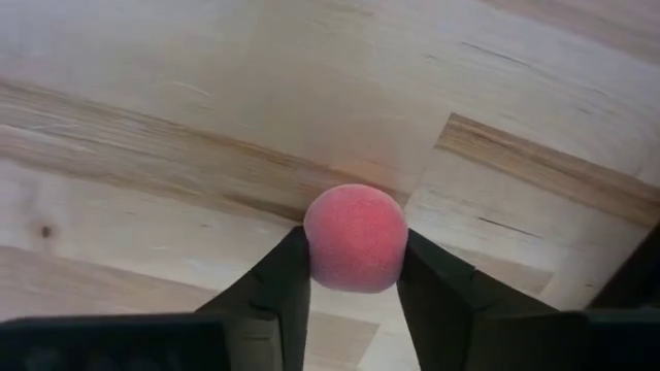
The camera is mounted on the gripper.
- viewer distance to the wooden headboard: wooden headboard not visible
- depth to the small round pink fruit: 8.8 cm
